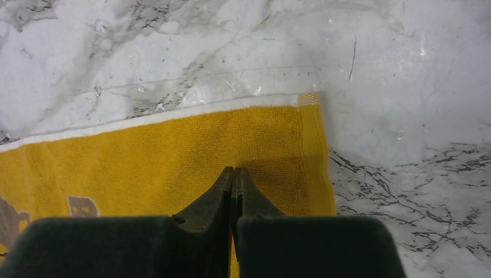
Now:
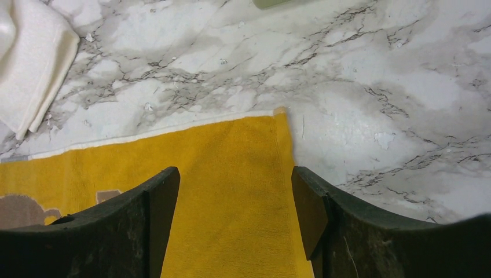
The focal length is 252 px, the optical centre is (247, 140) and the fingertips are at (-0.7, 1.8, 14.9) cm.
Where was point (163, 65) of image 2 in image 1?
out of view
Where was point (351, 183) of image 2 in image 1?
[430, 163]
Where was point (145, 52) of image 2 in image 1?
out of view
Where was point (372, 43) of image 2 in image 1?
out of view
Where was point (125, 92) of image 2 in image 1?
[65, 3]
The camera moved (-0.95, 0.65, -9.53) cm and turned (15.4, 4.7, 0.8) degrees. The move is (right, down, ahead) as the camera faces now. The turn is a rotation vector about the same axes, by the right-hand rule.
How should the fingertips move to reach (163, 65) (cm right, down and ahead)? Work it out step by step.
In image 1: out of view, so can't triangulate
Depth ≈ 27.2 cm
Right of the camera = (x − centre x) × depth ÷ focal length = (163 − 247) × 27.2 ÷ 252 = -9.1 cm
Down from the camera = (y − centre y) × depth ÷ focal length = (65 − 140) × 27.2 ÷ 252 = -8.1 cm
Offset = (right, down, depth) − fingertips = (-9.1, -8.1, 27.2) − (-0.7, 1.8, 14.9) = (-8.4, -9.9, 12.3) cm
If I closed now, would that point be between the fingertips? no
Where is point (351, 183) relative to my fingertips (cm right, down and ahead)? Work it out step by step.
In image 1: (430, 163)
Lens distortion: small
Without the rotation = (430, 163) rotated by (-15.4, -4.7, -0.8) degrees = (411, 229)
Parallax in x = 411 − 351 = 60 px
Pixels from centre = 411 − 247 = 164 px
Depth = (focal length × move right − pixels from centre × move ahead) ÷ parallax = (252 × (-0.95) − 164 × (-9.53)) ÷ 60 = (-239.4 − (-1562.92)) ÷ 60 = 1323.52 ÷ 60 = 22.1 cm
Right of the camera = (x − centre x) × depth ÷ focal length = (351 − 247) × 22.1 ÷ 252 = 9.1 cm
Down from the camera = (y − centre y) × depth ÷ focal length = (183 − 140) × 22.1 ÷ 252 = 3.8 cm
Offset = (right, down, depth) − fingertips = (9.1, 3.8, 22.1) − (-0.7, 1.8, 14.9) = (9.8, 2.0, 7.2) cm
If I closed now, would that point be between the fingertips? no
